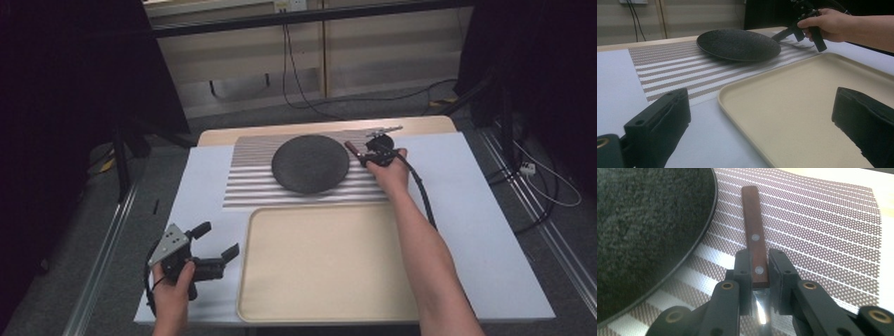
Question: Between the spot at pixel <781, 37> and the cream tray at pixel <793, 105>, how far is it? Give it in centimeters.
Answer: about 27.3 centimeters

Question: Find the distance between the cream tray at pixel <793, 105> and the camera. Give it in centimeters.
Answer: about 24.0 centimeters

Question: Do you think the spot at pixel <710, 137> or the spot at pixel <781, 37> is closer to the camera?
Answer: the spot at pixel <710, 137>

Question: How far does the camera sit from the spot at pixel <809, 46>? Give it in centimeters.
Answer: about 48.5 centimeters

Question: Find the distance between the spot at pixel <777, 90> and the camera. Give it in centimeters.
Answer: about 26.6 centimeters

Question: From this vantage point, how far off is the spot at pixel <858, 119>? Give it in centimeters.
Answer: about 7.4 centimeters

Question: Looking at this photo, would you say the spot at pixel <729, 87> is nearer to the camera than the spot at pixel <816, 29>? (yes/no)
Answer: yes

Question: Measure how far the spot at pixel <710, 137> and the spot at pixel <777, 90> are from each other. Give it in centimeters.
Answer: about 13.9 centimeters

